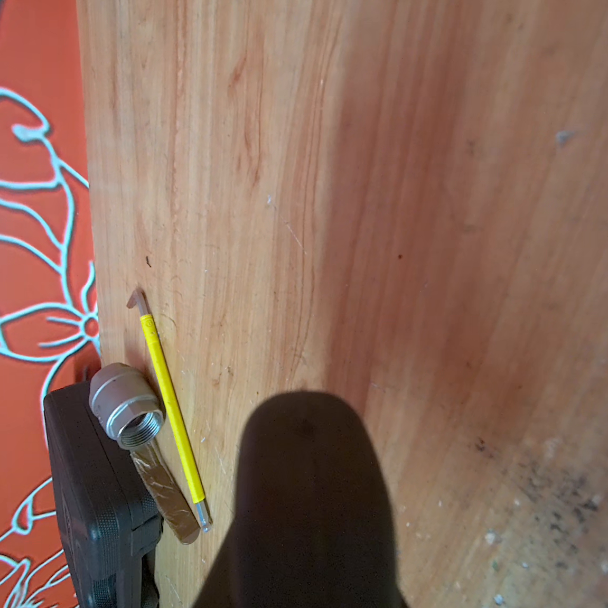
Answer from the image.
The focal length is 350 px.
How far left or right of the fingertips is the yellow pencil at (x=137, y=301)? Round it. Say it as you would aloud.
Left by fourteen centimetres

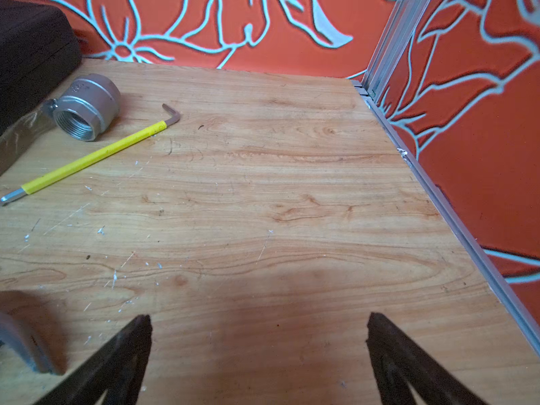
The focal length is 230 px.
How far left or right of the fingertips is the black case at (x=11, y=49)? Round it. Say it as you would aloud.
Left by twenty-six centimetres

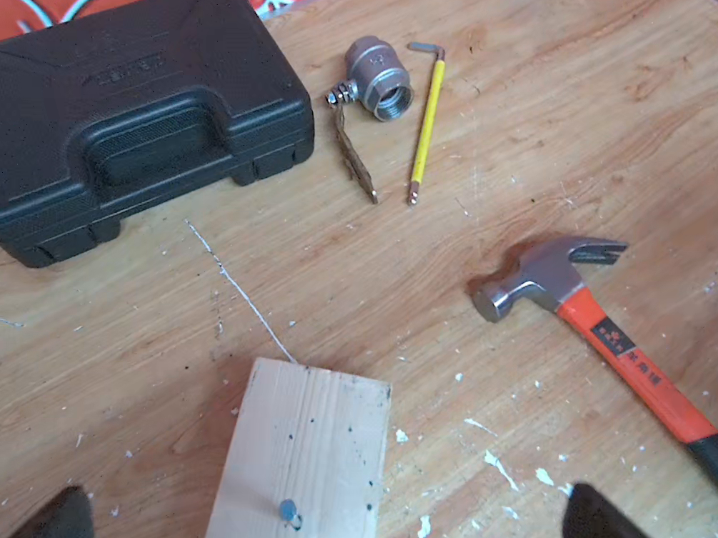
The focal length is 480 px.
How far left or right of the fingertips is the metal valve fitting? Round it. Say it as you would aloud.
Right by four centimetres

